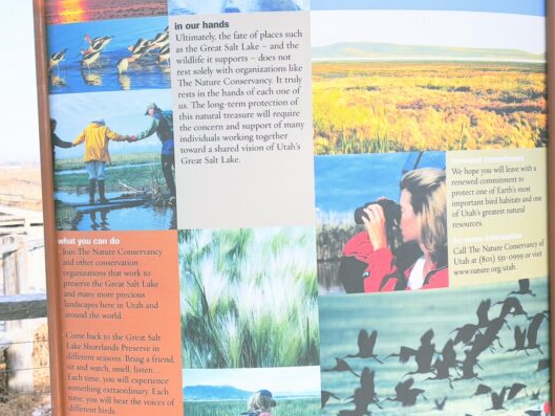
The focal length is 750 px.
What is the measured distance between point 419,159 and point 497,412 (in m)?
0.46

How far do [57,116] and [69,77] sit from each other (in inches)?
2.7

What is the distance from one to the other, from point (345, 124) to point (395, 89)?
10cm

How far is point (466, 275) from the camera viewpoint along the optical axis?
1240mm

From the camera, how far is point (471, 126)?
124 cm

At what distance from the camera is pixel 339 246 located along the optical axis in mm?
1175

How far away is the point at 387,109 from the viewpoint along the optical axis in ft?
3.89

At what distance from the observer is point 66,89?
123 centimetres

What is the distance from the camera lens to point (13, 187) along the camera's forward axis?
27165 mm

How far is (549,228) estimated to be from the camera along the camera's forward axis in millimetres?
1349

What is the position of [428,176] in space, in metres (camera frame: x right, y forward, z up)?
(0.24, 1.21, 0.05)

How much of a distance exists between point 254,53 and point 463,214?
0.43 meters

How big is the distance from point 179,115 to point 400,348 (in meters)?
0.51

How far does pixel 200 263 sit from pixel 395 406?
1.27ft

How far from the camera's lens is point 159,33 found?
118 cm

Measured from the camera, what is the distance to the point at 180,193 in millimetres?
1187

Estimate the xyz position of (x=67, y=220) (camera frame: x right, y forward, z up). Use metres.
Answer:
(-0.35, 1.25, -0.02)

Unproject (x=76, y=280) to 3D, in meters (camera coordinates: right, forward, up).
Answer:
(-0.33, 1.25, -0.12)
